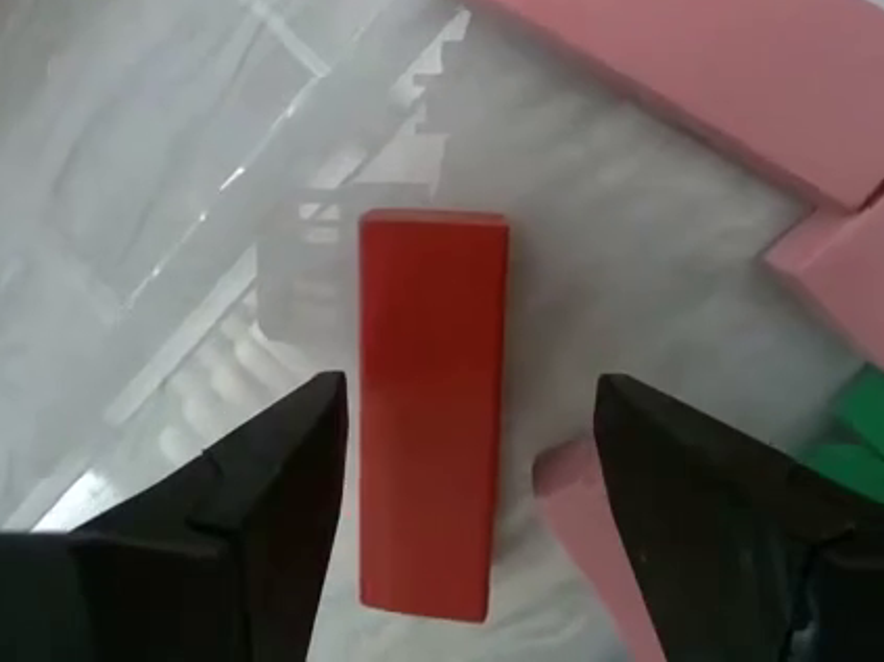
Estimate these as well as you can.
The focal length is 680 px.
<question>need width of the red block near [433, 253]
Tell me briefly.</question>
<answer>Maybe 24 mm.</answer>
